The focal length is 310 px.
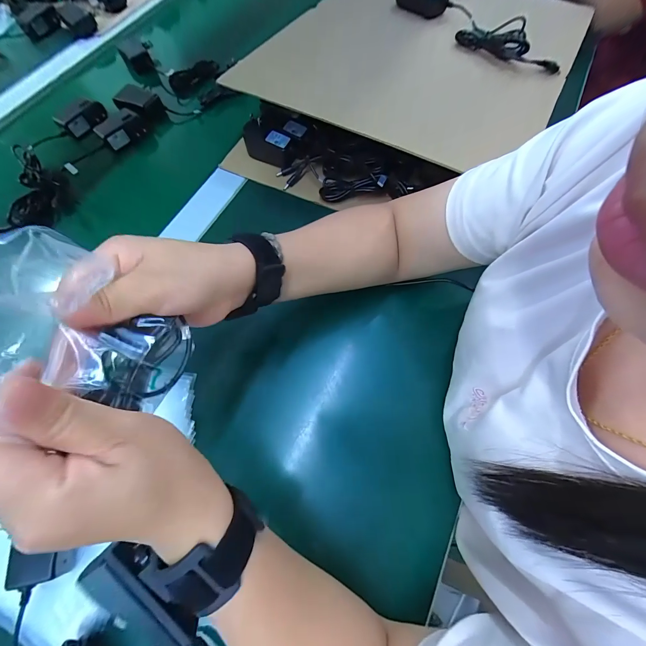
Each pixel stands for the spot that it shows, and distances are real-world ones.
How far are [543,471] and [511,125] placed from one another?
2.357 ft

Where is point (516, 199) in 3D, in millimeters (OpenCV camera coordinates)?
(135, -86, 215)

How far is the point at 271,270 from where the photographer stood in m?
0.22

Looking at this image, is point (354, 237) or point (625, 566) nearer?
point (625, 566)

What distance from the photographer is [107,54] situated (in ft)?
1.98

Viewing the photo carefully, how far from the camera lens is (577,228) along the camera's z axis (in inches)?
7.01

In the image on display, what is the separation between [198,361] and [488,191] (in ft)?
1.05

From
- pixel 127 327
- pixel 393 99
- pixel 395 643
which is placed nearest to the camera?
pixel 127 327

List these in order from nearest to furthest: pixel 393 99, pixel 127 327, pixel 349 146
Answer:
1. pixel 127 327
2. pixel 349 146
3. pixel 393 99

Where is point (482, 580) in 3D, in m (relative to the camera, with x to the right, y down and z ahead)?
(0.108, 0.174, 0.209)

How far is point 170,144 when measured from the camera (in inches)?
22.20

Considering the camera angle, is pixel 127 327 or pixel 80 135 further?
pixel 80 135

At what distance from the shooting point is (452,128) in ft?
1.94

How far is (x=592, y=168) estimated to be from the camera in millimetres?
174

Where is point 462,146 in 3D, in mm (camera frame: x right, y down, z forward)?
(287, -365, 637)

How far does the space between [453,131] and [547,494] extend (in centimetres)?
65.0

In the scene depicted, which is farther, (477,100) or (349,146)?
(477,100)

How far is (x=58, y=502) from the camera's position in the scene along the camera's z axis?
11.9 cm

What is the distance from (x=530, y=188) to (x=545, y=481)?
181mm

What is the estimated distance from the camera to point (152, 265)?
178 mm

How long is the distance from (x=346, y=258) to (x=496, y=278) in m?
0.13

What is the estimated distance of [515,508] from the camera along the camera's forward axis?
0.583 feet

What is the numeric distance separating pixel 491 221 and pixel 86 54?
0.83 metres
